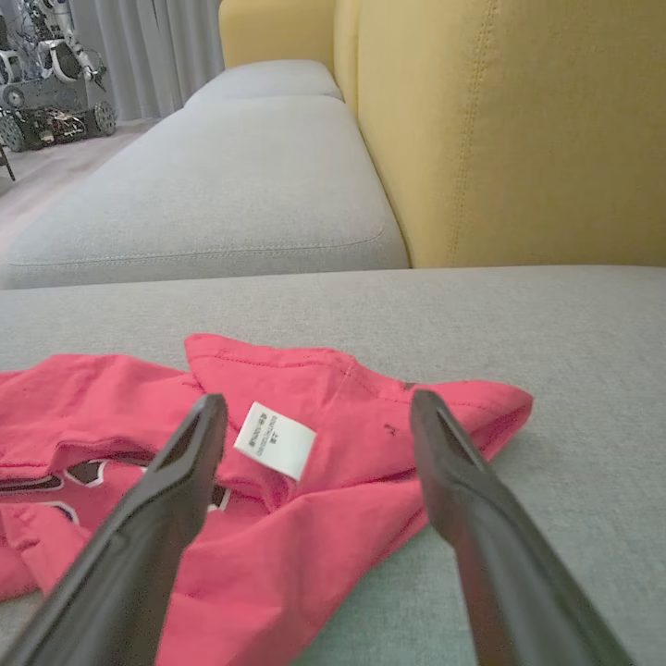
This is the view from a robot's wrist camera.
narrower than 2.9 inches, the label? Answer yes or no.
Yes
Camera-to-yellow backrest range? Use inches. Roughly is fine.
Estimated at 17 inches.
